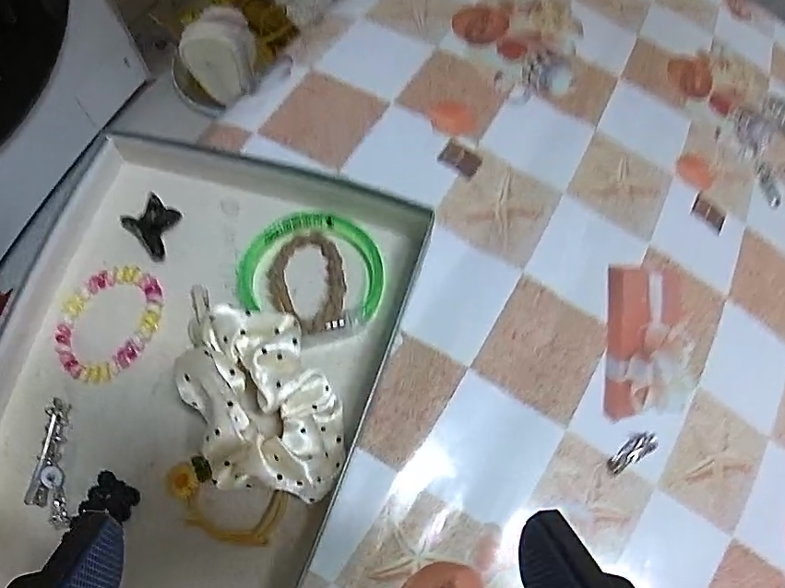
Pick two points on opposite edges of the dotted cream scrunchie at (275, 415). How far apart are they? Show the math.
Real size ≈ 8.5 cm
Edge pixels: (241, 486), (284, 314)
Size in pixels = sqrt((284 - 241)^2 + (486 - 314)^2) = 177 px
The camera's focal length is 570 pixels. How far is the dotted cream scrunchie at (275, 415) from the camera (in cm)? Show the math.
Distance from the camera = focal length * real size / size in pixels = 570 * 8.5 / 177 = 27.4 cm
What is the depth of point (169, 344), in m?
0.31
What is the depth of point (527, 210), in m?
0.32
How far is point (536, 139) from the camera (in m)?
0.33
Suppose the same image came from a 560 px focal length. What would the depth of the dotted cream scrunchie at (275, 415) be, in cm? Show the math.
Distance from the camera = focal length * real size / size in pixels = 560 * 8.5 / 177 = 26.9 cm
